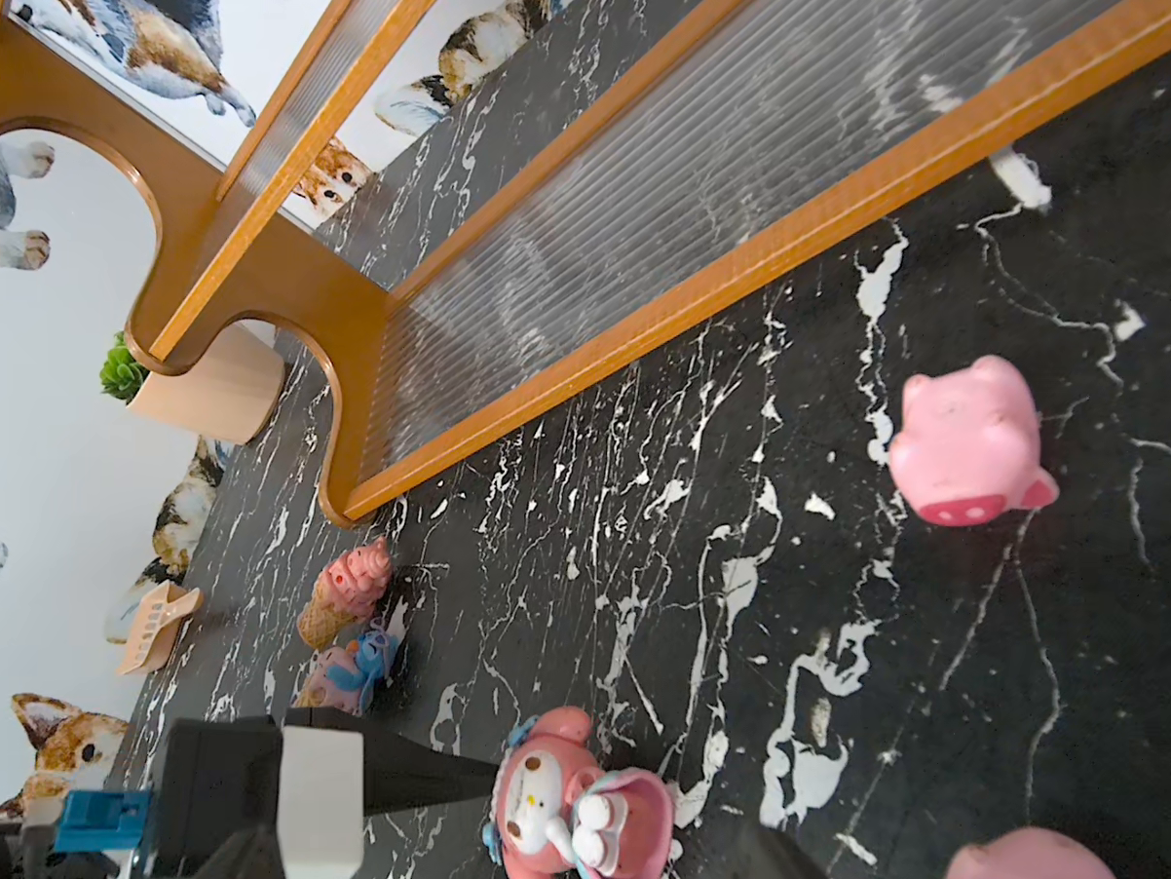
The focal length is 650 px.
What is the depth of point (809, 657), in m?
0.201
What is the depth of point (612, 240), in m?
0.356
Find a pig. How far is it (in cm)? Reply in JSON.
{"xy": [968, 444], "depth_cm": 16.3}
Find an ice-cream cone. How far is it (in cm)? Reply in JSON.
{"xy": [346, 590], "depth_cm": 37.9}
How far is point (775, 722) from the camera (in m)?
0.202
